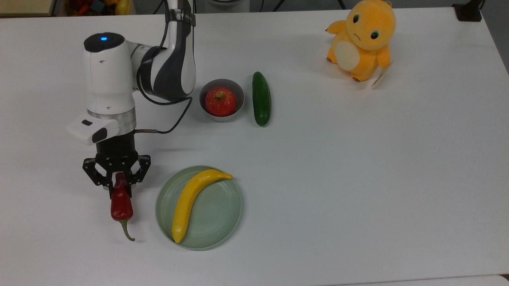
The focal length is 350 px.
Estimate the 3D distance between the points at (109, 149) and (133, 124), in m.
0.069
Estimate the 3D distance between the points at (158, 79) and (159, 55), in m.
0.048
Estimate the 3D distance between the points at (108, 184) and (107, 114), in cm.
19.1
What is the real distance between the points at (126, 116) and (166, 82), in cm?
10.2
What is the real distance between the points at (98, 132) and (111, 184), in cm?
18.7
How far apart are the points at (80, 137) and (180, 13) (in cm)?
29.4
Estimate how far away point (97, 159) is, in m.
0.738
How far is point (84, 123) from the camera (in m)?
0.657
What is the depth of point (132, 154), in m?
0.753
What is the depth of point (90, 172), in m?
0.748
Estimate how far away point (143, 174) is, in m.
0.787
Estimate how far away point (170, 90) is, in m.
0.687
